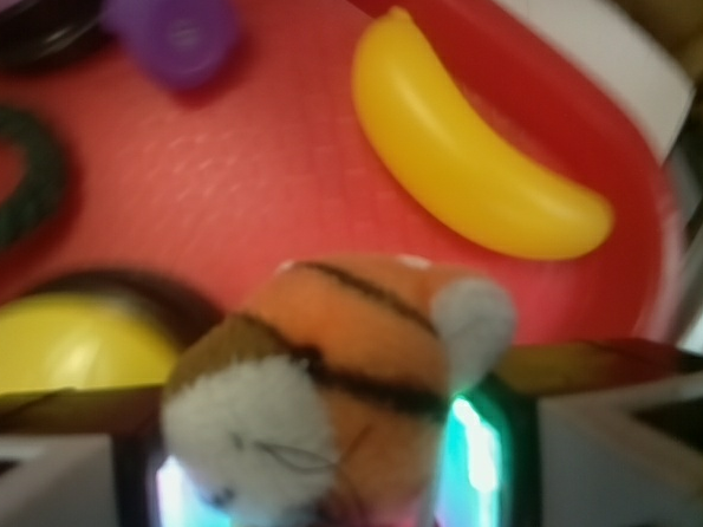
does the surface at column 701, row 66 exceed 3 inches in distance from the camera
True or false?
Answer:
True.
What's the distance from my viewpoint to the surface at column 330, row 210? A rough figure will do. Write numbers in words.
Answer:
Five inches.
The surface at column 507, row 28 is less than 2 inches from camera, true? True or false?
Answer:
False.
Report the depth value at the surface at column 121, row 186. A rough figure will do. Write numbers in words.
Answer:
Four inches.
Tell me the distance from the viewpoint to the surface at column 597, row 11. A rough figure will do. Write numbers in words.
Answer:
Five inches.
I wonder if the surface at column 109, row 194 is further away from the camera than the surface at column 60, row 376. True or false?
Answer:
True.
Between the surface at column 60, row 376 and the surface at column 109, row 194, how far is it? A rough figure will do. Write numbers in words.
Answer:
Two inches.
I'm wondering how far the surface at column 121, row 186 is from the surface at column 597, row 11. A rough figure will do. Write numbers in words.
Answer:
Seven inches.
